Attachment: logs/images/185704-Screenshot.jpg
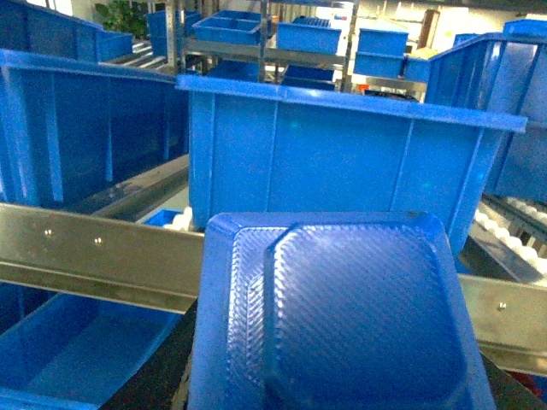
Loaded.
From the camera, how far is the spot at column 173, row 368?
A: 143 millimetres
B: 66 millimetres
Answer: B: 66 millimetres
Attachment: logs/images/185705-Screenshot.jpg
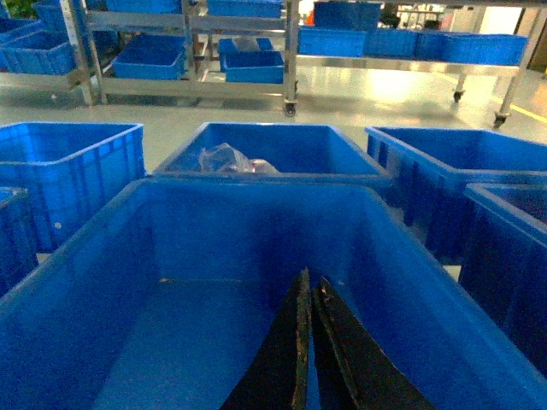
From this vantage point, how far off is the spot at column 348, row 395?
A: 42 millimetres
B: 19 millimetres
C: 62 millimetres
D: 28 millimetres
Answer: C: 62 millimetres
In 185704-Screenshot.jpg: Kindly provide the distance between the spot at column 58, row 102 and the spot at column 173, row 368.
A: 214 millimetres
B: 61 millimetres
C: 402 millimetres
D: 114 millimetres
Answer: C: 402 millimetres
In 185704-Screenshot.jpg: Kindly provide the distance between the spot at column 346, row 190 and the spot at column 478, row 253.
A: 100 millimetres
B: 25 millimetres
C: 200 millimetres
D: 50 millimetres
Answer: C: 200 millimetres
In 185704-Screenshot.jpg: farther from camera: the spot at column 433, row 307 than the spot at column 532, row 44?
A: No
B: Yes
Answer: A: No
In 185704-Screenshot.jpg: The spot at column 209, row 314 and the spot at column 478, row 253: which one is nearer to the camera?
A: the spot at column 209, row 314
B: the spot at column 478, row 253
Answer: A: the spot at column 209, row 314
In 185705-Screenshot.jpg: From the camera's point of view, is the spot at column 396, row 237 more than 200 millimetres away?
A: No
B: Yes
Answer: B: Yes
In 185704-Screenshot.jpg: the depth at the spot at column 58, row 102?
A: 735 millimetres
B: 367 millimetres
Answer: B: 367 millimetres
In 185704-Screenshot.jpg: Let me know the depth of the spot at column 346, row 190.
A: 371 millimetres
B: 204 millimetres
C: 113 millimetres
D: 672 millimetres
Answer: A: 371 millimetres
